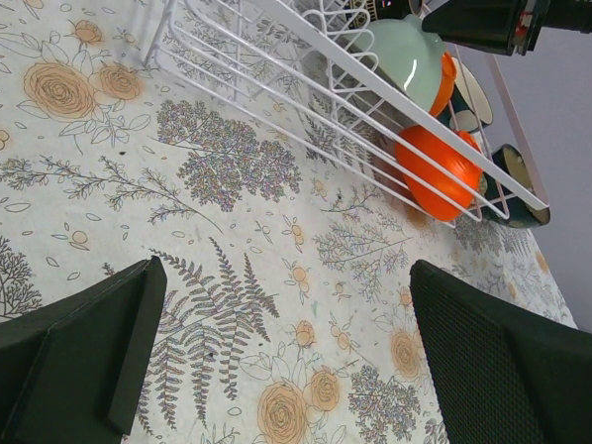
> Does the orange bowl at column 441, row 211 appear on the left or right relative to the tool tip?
Right
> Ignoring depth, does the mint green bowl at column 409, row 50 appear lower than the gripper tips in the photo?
No
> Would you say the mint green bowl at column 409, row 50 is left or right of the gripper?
Right
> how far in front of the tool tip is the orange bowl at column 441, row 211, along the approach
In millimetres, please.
About 206mm
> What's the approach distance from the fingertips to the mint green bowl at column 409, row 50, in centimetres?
About 29.6cm
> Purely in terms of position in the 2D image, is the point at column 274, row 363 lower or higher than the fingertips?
Lower
